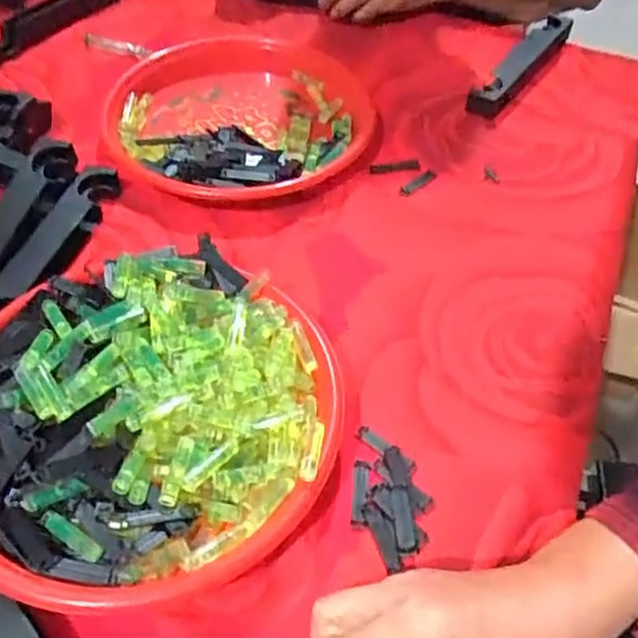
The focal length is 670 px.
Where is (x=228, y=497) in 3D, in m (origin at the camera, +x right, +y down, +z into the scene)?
(-0.054, 0.105, 0.391)

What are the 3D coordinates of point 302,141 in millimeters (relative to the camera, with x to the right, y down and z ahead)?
(-16, -165, 624)

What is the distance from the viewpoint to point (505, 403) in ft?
1.517

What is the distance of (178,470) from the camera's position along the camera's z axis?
1.301ft

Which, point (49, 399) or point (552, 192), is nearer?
point (49, 399)

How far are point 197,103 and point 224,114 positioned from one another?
0.113 ft

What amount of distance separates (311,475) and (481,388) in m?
0.150

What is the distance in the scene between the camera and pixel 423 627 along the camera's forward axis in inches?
11.60

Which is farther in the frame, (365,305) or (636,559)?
(365,305)

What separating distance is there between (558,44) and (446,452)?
550 mm

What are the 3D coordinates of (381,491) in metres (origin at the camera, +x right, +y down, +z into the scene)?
(0.039, 0.108, 0.418)

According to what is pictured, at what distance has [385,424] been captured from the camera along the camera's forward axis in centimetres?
44.6

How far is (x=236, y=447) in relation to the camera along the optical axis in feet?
1.313

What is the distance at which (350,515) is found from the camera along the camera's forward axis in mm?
406

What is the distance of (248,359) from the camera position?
437 millimetres

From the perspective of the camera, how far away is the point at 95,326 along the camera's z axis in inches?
17.34

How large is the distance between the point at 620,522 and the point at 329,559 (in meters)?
0.157

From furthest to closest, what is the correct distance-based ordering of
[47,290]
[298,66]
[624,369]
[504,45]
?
[624,369]
[504,45]
[298,66]
[47,290]

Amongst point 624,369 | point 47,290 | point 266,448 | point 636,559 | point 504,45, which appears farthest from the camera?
point 624,369

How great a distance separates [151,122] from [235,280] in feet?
0.844

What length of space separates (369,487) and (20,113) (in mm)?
456

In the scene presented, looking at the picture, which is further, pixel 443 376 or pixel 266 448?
pixel 443 376

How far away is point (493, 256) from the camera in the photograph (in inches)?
21.59
